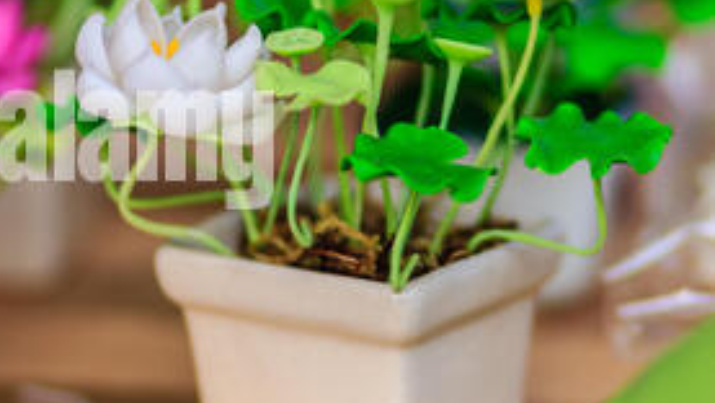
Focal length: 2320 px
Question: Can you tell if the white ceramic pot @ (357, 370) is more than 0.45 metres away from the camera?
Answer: no

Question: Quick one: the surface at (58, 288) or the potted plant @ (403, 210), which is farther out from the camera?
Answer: the surface at (58, 288)

